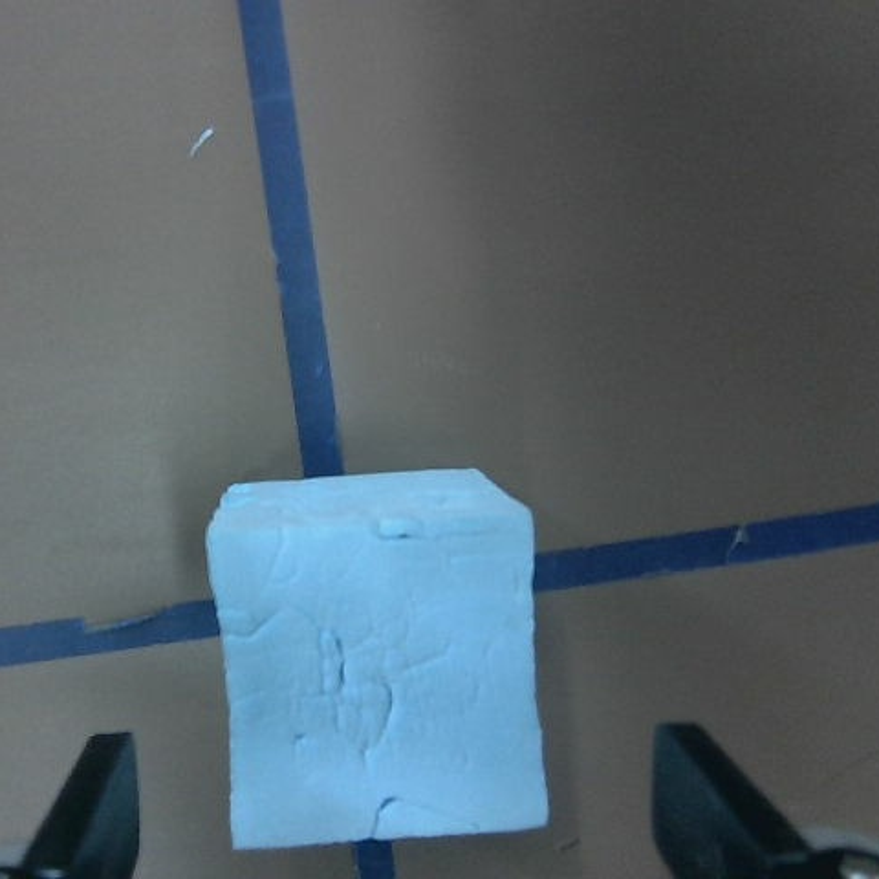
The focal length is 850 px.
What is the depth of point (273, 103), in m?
0.19
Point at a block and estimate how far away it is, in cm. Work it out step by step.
Position in the image: (374, 594)
Edge pixels: (225, 668), (532, 646)
Apparent span = √((532 − 225)² + (668 − 646)²) = 308 px
Real span ≈ 5.5 cm
Distance = focal length × real span ÷ apparent span = 850 × 5.5 ÷ 308 = 15.2 cm
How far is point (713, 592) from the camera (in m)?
0.21
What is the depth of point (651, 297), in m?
0.20
